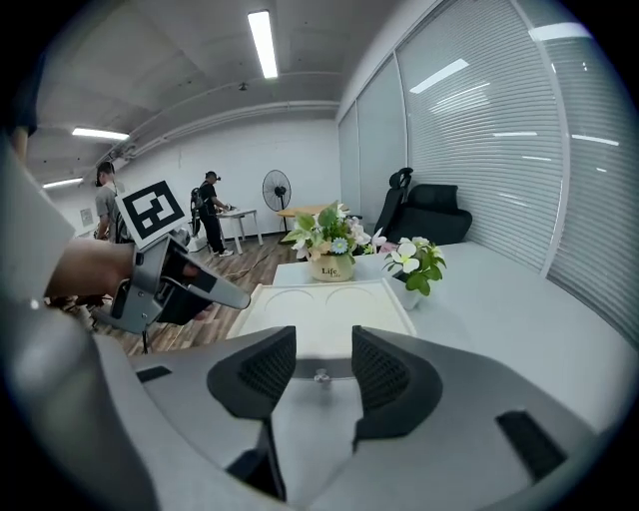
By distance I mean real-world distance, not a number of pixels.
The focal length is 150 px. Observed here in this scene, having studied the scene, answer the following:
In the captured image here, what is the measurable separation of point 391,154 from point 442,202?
3.042 ft

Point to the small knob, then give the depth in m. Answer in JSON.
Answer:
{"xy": [320, 375], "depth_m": 0.158}

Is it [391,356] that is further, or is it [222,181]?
[222,181]

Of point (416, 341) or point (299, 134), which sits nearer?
point (416, 341)

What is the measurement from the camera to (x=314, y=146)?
9.977ft

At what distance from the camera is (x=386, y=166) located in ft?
4.760

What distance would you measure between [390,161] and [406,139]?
33.5 centimetres

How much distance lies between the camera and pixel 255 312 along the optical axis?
0.731 ft

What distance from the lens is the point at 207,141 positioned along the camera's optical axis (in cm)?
267.9

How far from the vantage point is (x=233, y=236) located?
11.516 ft

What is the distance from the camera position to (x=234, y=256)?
2734 mm

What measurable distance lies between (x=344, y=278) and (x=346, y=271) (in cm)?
2.1

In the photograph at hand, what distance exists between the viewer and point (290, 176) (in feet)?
10.622

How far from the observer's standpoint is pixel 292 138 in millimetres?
2937

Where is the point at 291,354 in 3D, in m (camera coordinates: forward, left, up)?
(0.096, 0.023, -0.074)

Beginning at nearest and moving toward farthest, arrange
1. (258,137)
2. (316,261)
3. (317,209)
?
(316,261), (317,209), (258,137)

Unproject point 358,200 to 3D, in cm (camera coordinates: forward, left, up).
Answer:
(240.6, -60.5, 89.5)

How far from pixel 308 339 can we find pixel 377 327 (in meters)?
0.093
